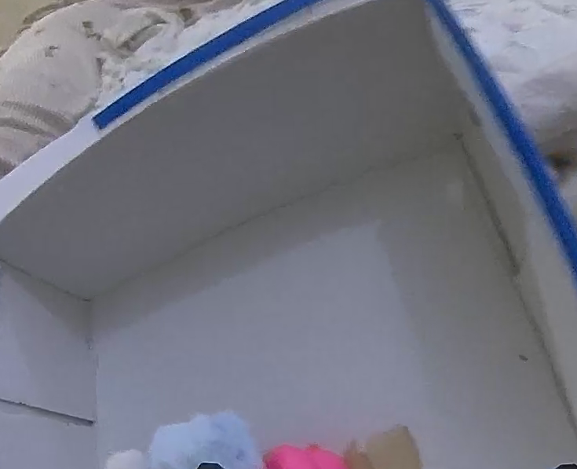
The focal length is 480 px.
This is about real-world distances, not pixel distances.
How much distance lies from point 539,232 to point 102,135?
235 mm

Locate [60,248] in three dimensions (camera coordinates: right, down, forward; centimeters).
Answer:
(-17.1, 0.2, 33.5)

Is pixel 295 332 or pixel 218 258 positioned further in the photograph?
pixel 218 258

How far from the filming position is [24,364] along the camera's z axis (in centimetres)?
30.6

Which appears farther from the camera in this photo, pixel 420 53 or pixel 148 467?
pixel 420 53

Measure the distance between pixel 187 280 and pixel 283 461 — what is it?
0.570 feet

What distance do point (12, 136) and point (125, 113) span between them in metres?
0.269

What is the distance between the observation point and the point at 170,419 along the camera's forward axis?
0.305 m

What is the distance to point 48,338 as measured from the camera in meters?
0.338

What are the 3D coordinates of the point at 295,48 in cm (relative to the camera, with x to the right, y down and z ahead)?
(0.0, -9.8, 24.1)

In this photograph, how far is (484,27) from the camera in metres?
0.493

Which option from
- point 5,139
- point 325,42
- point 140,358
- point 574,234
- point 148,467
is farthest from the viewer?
point 5,139

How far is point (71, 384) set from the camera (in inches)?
13.32

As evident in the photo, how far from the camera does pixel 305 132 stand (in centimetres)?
28.9

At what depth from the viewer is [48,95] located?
77.1cm

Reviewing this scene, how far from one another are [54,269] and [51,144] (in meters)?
0.154

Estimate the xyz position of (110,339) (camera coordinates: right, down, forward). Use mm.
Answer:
(-147, 77, 368)

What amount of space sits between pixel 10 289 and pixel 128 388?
4.73 inches

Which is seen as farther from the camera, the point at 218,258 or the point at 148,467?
the point at 218,258

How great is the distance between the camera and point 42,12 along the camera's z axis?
4.455 ft

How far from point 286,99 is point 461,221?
124 millimetres

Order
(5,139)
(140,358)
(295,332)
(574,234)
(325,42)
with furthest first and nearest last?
(5,139) → (140,358) → (295,332) → (325,42) → (574,234)

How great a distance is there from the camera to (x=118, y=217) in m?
0.323
